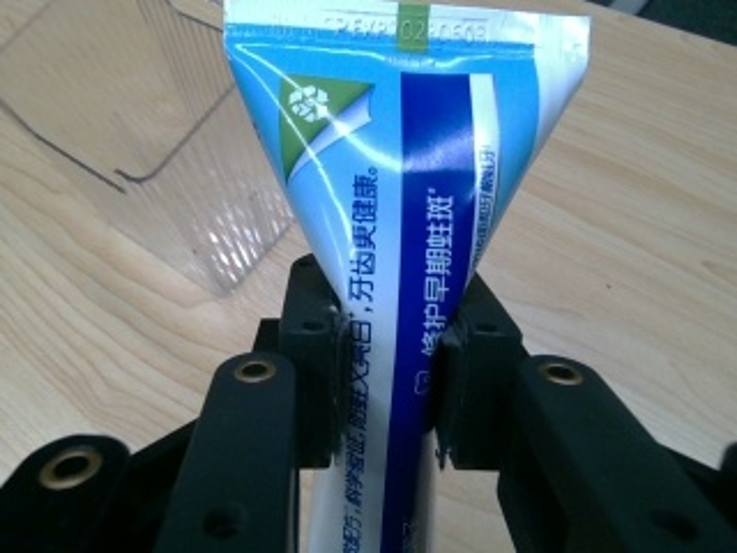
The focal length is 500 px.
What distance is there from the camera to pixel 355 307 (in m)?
0.083

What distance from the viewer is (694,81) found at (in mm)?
330

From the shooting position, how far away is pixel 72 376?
0.246 meters

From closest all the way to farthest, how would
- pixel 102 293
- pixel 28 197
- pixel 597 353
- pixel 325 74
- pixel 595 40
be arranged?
pixel 325 74 < pixel 597 353 < pixel 102 293 < pixel 28 197 < pixel 595 40

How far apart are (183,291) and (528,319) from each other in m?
0.181

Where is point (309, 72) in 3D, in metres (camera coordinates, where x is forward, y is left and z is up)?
(0.076, 0.009, 0.031)

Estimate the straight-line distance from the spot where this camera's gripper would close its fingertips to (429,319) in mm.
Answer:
31

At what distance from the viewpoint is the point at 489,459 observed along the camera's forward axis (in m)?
0.082

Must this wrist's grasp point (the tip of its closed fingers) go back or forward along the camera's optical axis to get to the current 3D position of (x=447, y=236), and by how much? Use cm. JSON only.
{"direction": "back", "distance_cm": 3.3}

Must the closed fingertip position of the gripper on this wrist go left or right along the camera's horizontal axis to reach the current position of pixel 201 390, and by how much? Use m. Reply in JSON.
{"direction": "left", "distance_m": 0.084}

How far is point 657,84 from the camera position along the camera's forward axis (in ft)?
1.085

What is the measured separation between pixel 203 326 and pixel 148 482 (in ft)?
0.665

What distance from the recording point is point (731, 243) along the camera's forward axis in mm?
274

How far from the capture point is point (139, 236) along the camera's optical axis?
10.21 inches

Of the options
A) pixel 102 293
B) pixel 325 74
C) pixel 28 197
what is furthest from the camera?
pixel 28 197

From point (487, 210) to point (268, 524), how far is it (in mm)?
55

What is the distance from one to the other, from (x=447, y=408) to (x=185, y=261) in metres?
0.189

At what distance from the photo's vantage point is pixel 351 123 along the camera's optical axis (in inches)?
3.01

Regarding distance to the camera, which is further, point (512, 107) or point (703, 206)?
point (703, 206)

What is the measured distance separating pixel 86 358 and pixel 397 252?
9.12 inches

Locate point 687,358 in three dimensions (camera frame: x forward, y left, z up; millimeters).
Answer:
(245, -150, -39)

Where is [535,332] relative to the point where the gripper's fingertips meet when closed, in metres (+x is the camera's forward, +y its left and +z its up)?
(0.139, -0.080, -0.021)

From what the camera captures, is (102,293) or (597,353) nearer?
(597,353)

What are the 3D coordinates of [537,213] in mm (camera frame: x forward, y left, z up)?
(285, -94, 35)

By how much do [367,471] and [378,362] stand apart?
21 mm

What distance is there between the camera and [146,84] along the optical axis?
27.1 centimetres
